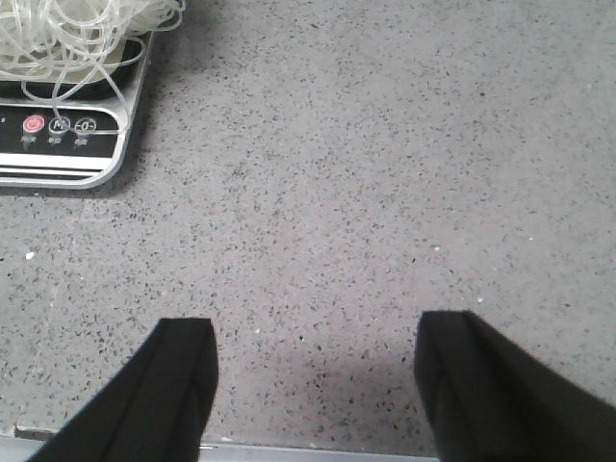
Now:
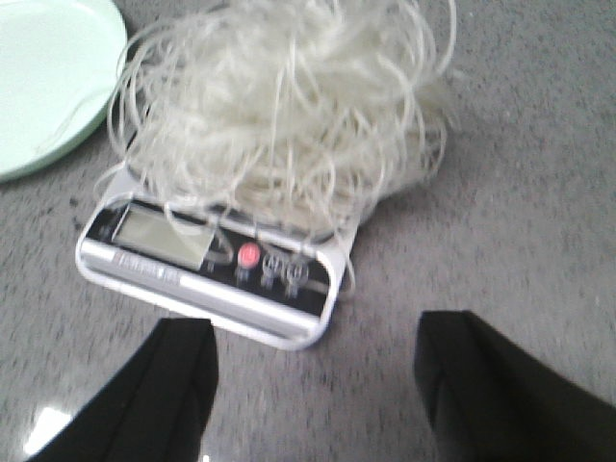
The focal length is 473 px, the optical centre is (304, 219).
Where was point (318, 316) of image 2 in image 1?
[110, 157]
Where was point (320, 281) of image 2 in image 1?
[109, 128]
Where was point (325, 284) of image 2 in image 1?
[114, 129]
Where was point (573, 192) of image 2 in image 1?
[340, 31]
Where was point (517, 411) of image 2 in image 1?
on the gripper
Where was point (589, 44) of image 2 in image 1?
out of view
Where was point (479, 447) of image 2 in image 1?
on the gripper
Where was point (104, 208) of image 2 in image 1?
out of view
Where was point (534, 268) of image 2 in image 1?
[315, 91]
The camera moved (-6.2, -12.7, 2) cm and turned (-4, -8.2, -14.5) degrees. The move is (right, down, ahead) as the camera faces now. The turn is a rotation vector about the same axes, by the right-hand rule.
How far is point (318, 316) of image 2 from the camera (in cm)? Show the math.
Same point in image 1: (110, 157)
Lens distortion: small
With the camera's turn undone = (110, 157) rotated by (4, 8.2, 14.5) degrees = (207, 90)
Shift in y = 90 - 316 = -226 px
Pixels from centre = 90 - 219 = -129 px
Depth = (focal length * move down - pixels from centre * move ahead) / shift = (473 * (-12.7) - (-129) * 2) / (-226) = (-6007.1 - (-258)) / (-226) = -5749.1 / (-226) = 25.4 cm
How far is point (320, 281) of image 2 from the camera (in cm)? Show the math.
Same point in image 1: (109, 128)
Lens distortion: small
With the camera's turn undone = (109, 128) rotated by (4, 8.2, 14.5) degrees = (213, 61)
Shift in y = 61 - 281 = -220 px
Pixels from centre = 61 - 219 = -158 px
Depth = (focal length * move down - pixels from centre * move ahead) / shift = (473 * (-12.7) - (-158) * 2) / (-220) = (-6007.1 - (-316)) / (-220) = -5691.1 / (-220) = 25.9 cm
